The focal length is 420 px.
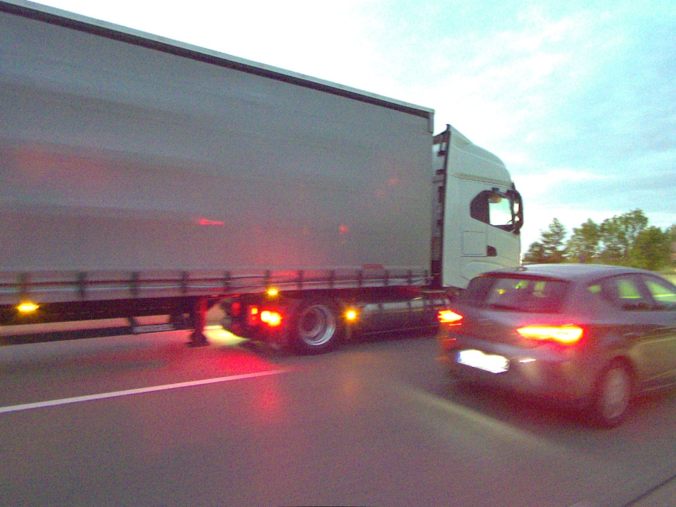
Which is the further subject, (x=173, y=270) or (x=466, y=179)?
(x=466, y=179)

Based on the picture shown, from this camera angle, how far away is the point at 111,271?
4738 millimetres

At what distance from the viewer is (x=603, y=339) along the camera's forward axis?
362 centimetres

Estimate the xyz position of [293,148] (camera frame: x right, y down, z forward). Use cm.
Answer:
(-64, -145, 597)

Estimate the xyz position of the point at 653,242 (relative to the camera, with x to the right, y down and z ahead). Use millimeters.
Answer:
(51932, -1795, 69741)

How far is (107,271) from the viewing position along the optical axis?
4719mm

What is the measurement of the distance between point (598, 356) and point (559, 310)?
49cm

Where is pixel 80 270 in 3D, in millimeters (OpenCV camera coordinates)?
(-2879, 183, 4583)

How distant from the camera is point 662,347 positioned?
165 inches

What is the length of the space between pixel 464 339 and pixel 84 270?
4.12 meters

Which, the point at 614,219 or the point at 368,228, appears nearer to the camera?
the point at 368,228

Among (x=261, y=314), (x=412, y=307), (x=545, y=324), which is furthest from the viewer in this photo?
(x=261, y=314)

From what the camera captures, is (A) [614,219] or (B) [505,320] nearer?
(B) [505,320]

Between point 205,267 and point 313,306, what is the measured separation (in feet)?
5.89

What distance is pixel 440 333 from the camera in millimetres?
2852

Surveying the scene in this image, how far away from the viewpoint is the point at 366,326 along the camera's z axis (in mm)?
3156

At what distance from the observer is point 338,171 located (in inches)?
253

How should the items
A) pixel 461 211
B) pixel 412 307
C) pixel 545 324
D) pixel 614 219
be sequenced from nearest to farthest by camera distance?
1. pixel 412 307
2. pixel 545 324
3. pixel 461 211
4. pixel 614 219

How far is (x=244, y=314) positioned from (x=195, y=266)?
0.97 metres

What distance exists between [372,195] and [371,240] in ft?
2.52

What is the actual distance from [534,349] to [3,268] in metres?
5.06

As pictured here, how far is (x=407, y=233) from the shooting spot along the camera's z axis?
23.7 ft

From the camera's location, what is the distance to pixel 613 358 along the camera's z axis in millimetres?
3669
